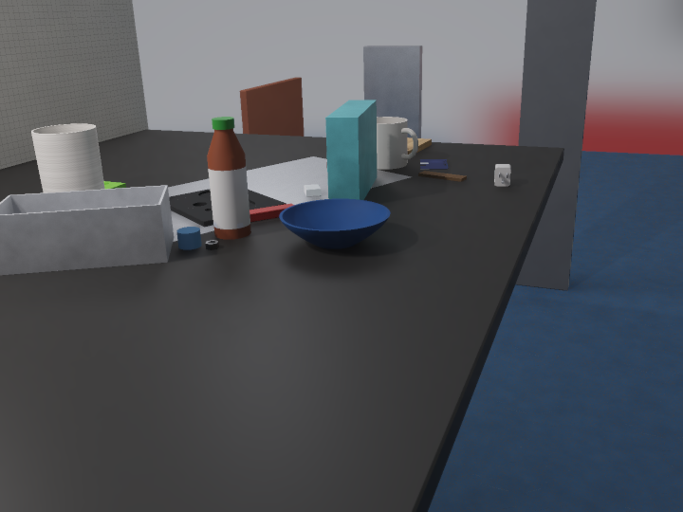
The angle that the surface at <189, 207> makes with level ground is 1°.
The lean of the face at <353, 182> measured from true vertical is 0°.
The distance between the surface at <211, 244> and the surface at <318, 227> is 6.0 in.
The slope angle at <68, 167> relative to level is 89°.
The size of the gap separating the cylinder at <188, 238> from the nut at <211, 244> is 0.4 in.
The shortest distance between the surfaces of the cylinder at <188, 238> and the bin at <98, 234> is 0.4 in.
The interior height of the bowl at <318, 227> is 1.4 in.
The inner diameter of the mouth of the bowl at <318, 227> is 5.6 in.
